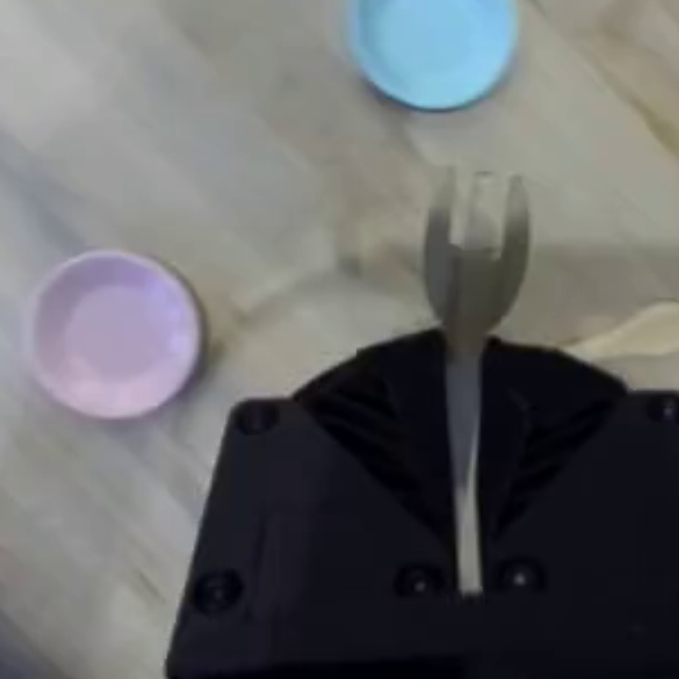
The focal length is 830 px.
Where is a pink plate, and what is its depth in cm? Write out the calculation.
Position in the image: (113, 325)
Endpoints: (28, 334), (199, 334)
Apparent span = 199 − 28 = 171 px
Physical span ≈ 7.8 cm
Distance = focal length × physical span / apparent span = 830 × 7.8 / 171 = 37.9 cm
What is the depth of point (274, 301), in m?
0.400
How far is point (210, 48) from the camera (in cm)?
39.1
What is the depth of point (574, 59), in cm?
40.5
